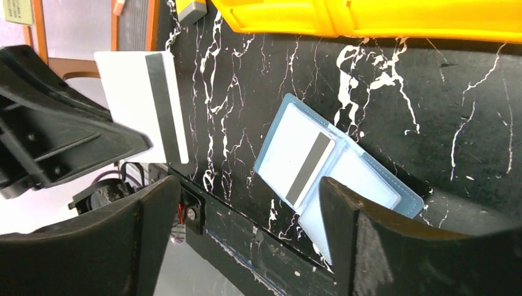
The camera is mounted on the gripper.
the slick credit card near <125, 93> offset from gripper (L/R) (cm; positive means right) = -8.8
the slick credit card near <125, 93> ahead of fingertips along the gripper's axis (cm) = 7.1
